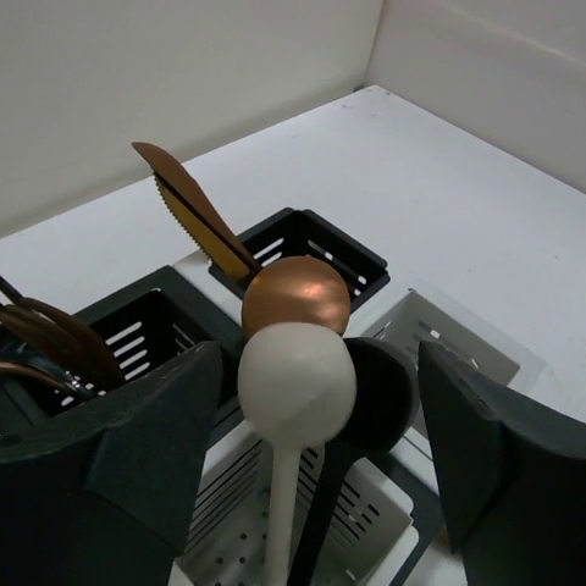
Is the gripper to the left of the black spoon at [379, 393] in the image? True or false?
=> true
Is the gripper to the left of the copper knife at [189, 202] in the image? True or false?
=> false
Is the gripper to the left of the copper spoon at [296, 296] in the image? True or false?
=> false
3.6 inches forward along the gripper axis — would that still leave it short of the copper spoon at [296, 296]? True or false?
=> false
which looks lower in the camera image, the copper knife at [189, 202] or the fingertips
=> the fingertips
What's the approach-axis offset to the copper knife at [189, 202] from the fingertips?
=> 11.6 centimeters
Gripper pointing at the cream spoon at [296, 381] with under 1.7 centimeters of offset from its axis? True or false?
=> false
